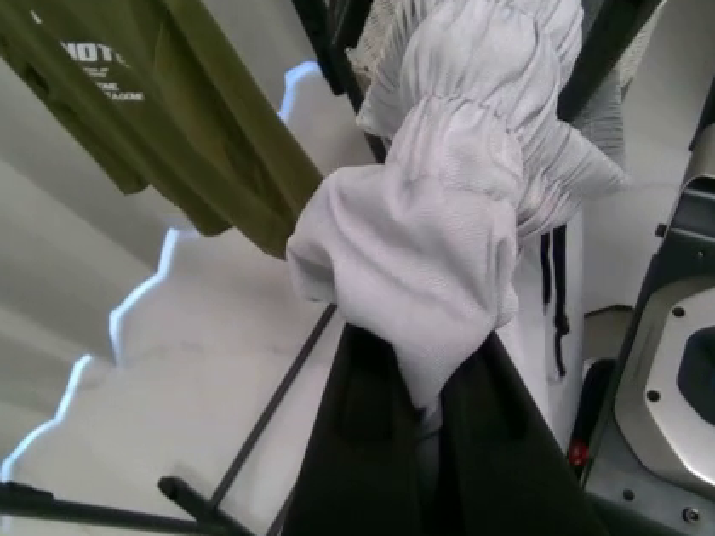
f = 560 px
Query: Tell me how far into the scene the surface at <310, 101> sits, measured from the camera.
Result: 5.4 ft from the camera.
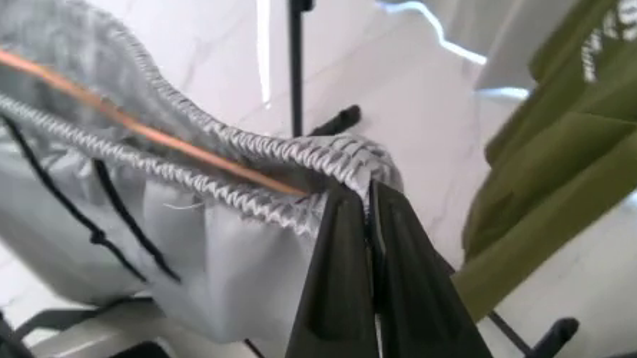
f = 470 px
Query: Tell me how far into the scene the surface at <216, 70> sits, measured from the camera.
Result: 4.3 ft from the camera.
